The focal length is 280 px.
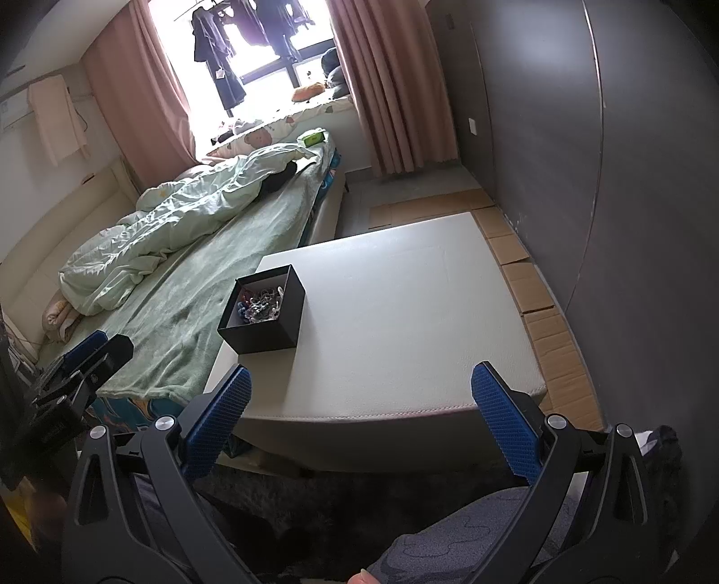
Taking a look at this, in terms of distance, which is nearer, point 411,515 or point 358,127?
point 411,515

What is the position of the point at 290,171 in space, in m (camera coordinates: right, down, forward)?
(-0.273, -0.453, 0.985)

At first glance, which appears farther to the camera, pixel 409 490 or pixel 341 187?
pixel 341 187

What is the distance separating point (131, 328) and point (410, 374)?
72.8 cm

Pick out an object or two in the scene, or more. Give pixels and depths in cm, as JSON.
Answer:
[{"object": "dark rug", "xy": [315, 508], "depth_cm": 52.2}, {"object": "jewelry", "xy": [263, 306], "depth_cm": 39.8}]

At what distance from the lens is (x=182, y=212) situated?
842mm

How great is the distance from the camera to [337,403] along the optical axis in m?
0.289

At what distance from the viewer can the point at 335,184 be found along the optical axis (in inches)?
58.98

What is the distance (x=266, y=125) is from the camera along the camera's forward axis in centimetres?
166.6

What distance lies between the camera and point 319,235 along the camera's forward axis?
1038 mm

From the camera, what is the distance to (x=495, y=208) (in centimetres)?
125.2

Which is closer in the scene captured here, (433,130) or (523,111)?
(523,111)

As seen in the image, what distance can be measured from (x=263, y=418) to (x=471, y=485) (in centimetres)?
51.0

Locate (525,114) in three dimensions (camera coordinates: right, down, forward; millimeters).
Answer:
(543, -568, 650)

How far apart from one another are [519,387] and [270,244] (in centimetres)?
60.9

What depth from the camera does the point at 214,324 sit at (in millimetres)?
457

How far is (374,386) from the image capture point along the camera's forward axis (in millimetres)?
294

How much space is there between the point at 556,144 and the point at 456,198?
0.878m
